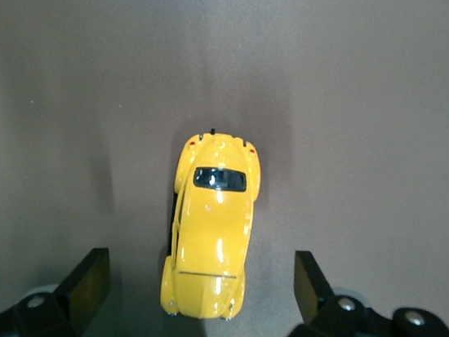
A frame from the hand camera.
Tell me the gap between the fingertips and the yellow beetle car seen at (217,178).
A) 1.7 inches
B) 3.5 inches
A)

